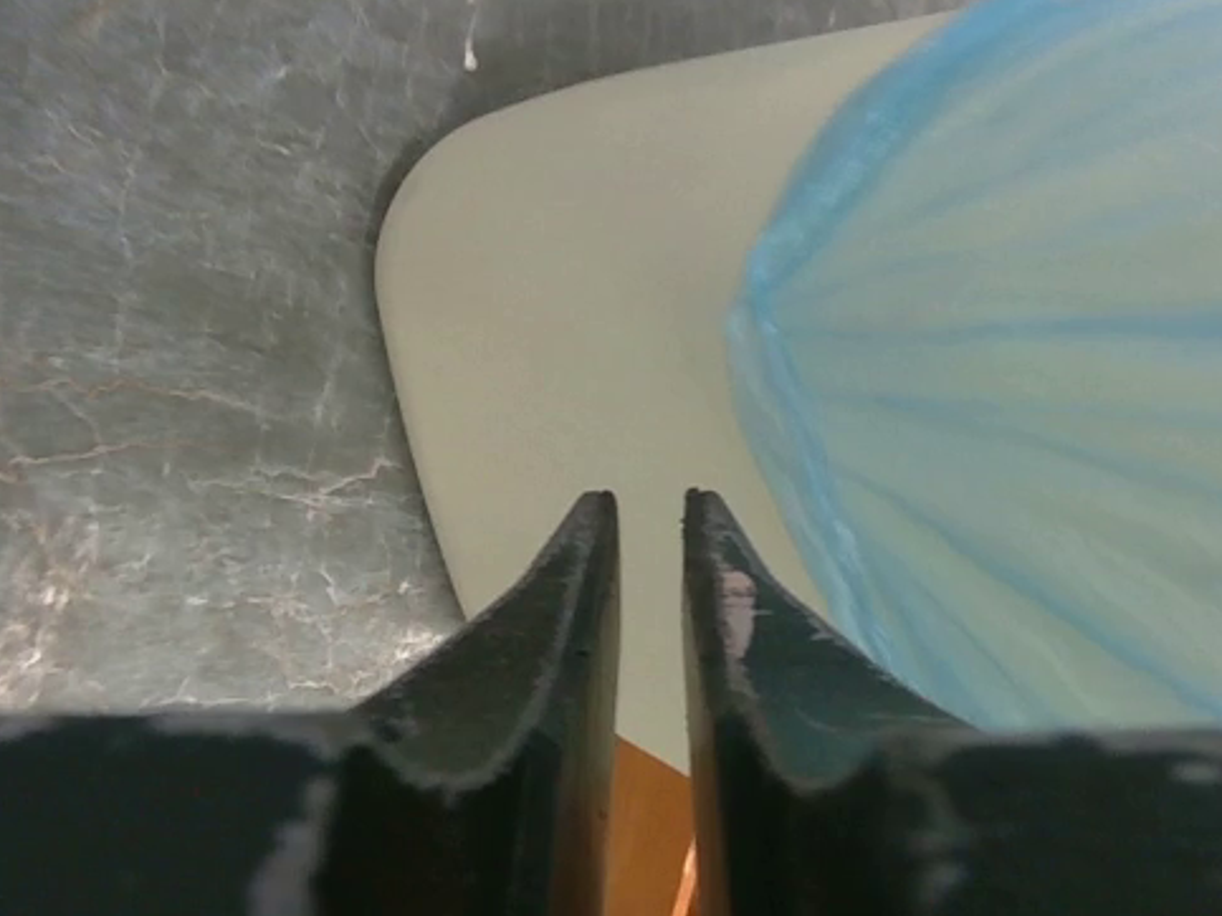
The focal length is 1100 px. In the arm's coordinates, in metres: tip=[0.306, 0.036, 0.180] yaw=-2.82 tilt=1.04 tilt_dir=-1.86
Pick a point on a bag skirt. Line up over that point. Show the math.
Bag skirt: at (1220, 272)
Going straight down, the gripper lands at: (172, 403)
Error right in the picture ~ 0.059 m
Error up in the picture ~ 0.033 m
Picture right, in the arm's axes = (cos(yaw), sin(yaw)) = (cos(-2.82), sin(-2.82)) = (-0.949, -0.316)
Picture up, in the arm's axes = (-sin(yaw), cos(yaw)) = (0.316, -0.949)
Move = error right * picture right + error up * picture up = 0.059 * (-0.949, -0.316) + 0.033 * (0.316, -0.949) = (-0.046, -0.050) m
Goal = tip + move = (0.306, 0.036) + (-0.046, -0.050) = (0.260, -0.014) m
Distance to move = sqrt((-0.046)**2 + (-0.050)**2) = 0.068 m
Lined up already (within 0.02 m)? 0.068 >= 0.02, so no
